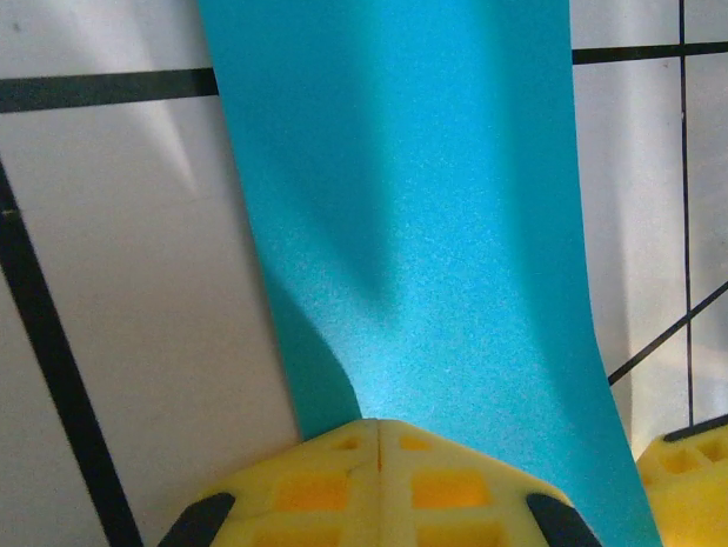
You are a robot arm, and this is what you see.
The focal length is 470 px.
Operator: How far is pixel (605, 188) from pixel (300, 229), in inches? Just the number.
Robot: 4.0
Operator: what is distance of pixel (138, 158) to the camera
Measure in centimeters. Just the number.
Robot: 6.6
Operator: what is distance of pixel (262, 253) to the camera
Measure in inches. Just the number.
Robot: 3.1
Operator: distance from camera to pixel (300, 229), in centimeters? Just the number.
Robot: 8.2
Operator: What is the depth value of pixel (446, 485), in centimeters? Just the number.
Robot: 7.2
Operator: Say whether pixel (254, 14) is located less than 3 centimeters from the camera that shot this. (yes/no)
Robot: no
